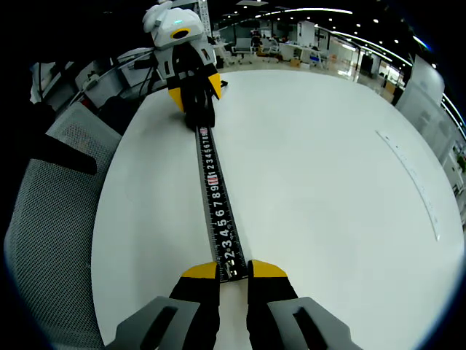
Quick one: is the black tape measure under 1cm wide?
A: No
B: Yes
Answer: A
